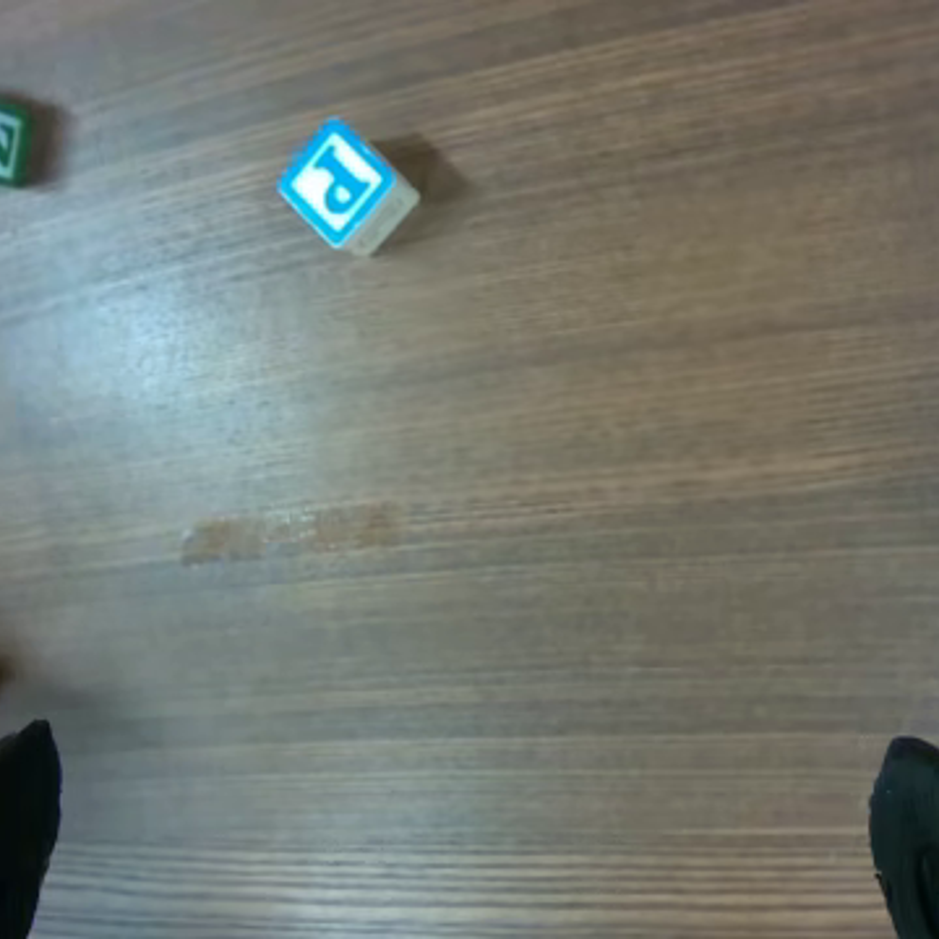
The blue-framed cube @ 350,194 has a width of 3.7 cm.
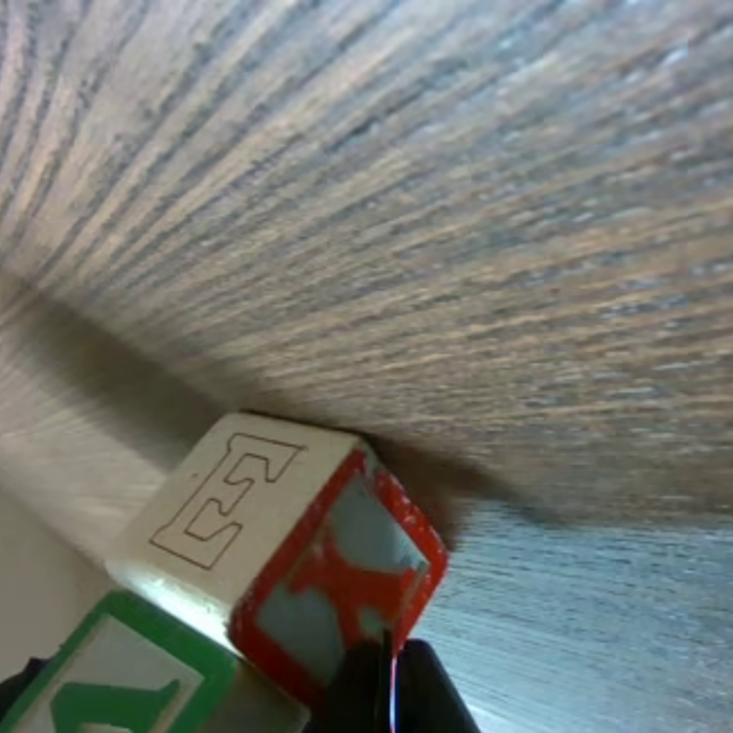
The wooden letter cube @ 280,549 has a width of 4.0 cm.
